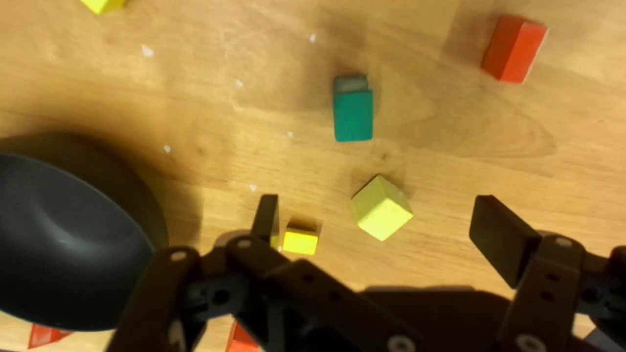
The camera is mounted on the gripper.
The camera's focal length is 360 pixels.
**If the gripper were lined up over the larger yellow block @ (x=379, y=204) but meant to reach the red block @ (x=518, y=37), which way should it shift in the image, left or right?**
right

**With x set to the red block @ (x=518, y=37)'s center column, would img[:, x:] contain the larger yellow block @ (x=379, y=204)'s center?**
no

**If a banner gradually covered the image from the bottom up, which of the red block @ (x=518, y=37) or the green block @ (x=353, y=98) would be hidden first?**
the green block

